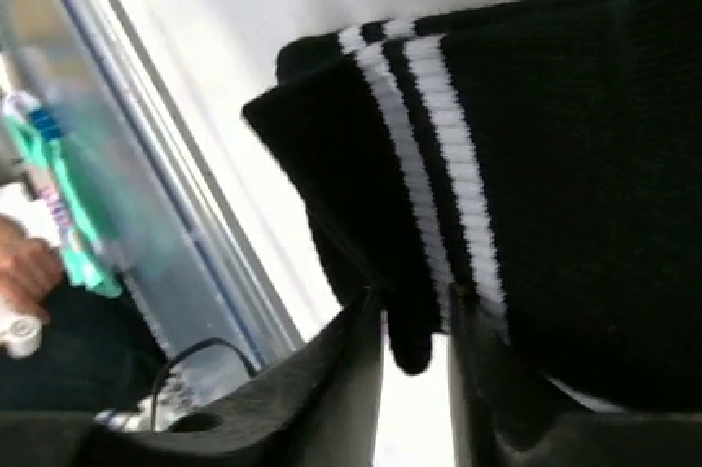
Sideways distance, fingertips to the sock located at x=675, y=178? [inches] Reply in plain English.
The left/right displacement of the sock located at x=675, y=178 relative to the tool tip is 1.5 inches to the right.
